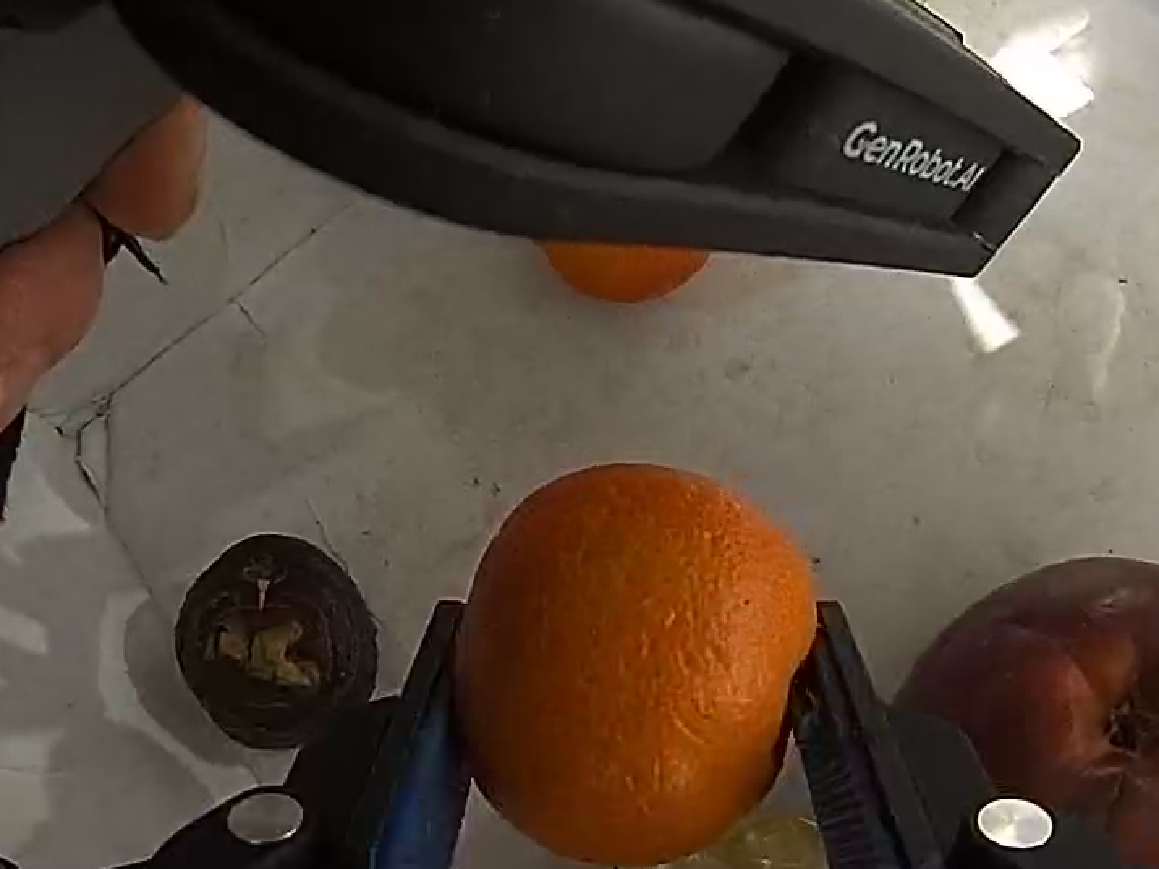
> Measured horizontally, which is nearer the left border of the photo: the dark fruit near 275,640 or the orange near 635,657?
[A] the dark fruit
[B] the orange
A
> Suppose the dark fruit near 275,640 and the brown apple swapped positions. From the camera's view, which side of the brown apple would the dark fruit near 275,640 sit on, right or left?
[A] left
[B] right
B
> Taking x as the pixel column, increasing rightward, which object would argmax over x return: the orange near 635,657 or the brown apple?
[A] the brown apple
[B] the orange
A
